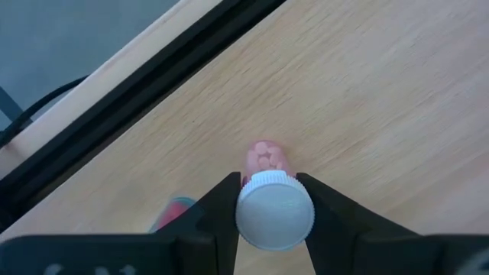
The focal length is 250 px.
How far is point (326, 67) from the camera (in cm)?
13.5
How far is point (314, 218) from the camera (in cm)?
8.1
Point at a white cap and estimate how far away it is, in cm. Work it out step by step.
Location: (276, 206)
Opposite edges: (275, 170), (275, 250)
Span in the image = 250 − 170 = 80 px
Physical span ≈ 2.6 cm
Depth = focal length × physical span / span in the image = 250 × 2.6 / 80 = 8.1 cm
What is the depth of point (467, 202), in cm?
14.7
